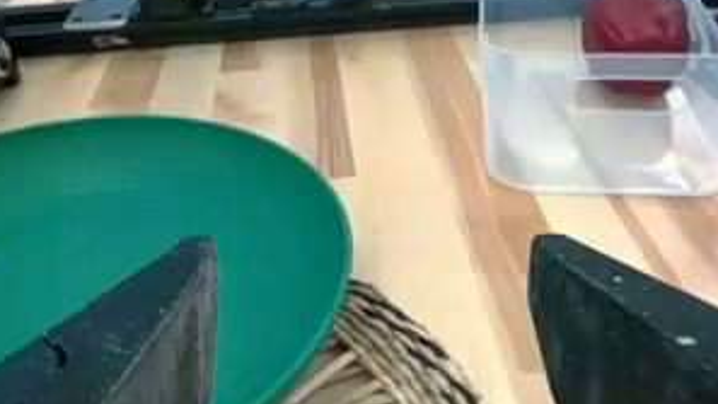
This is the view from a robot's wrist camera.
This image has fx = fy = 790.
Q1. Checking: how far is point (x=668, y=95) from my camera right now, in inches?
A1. 15.0

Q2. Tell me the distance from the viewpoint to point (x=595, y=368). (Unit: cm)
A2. 9.1

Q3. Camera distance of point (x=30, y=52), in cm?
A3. 60.3

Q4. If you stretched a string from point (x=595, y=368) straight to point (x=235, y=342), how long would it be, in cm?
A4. 23.4

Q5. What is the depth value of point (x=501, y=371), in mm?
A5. 317

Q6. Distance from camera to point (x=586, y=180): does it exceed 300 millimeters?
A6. yes

